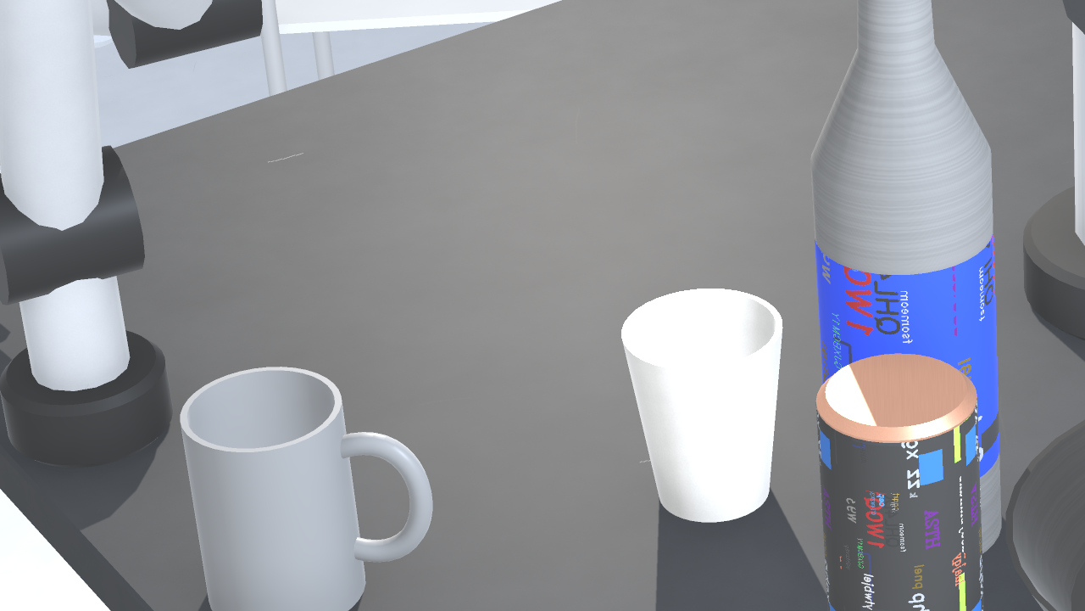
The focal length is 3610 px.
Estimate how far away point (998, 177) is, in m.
1.89
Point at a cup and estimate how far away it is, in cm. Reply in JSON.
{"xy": [707, 398], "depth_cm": 159.0}
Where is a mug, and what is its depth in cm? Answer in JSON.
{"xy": [286, 492], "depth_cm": 155.1}
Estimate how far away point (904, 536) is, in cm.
148.1
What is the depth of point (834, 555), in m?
1.51
